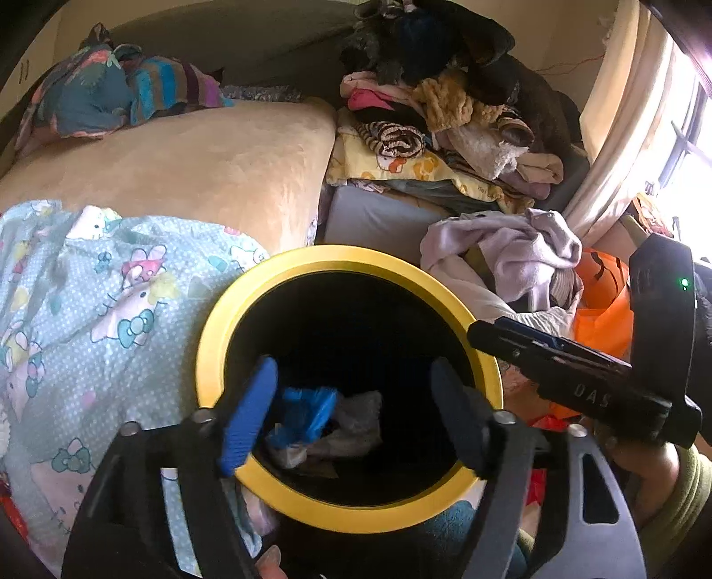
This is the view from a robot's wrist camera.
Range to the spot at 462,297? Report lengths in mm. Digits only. 635
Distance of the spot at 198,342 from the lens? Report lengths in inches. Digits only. 7.7
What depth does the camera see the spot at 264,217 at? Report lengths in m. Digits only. 0.384
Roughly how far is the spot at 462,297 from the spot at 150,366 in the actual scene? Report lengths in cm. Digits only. 63.7
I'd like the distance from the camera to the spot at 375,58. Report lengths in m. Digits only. 0.623
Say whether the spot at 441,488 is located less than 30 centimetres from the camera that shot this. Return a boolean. True
